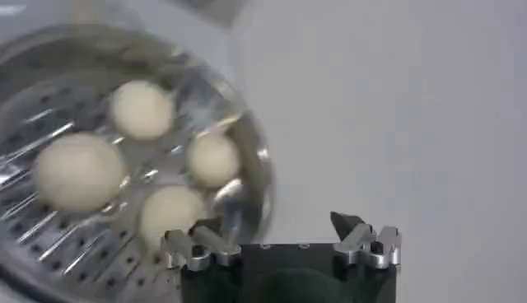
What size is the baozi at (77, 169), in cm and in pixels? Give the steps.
True size ≈ 7.4 cm
Opposite edges: (68, 135), (90, 210)
Apparent size = √((90 − 68)² + (210 − 135)²) = 78 px
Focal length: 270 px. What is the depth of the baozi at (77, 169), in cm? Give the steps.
Distance = focal length × true size ÷ apparent size = 270 × 7.4 ÷ 78 = 25.6 cm
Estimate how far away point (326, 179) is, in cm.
51.5
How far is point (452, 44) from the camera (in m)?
0.37
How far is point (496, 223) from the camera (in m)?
0.31
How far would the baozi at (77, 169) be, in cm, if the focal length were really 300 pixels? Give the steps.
Distance = focal length × true size ÷ apparent size = 300 × 7.4 ÷ 78 = 28.5 cm
